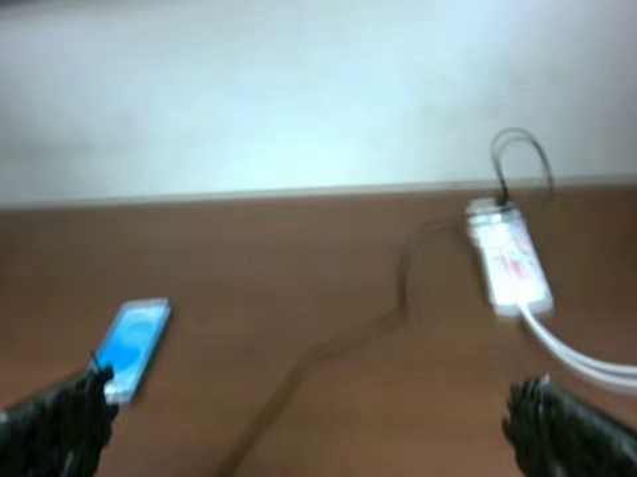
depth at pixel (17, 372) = 55 centimetres
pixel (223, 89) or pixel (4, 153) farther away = Pixel (4, 153)
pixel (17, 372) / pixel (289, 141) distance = 54 centimetres
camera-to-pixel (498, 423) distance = 41 centimetres
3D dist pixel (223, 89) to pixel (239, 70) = 5 centimetres
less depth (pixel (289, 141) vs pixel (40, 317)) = Pixel (40, 317)
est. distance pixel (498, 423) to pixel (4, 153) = 105 centimetres
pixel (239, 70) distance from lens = 72 centimetres
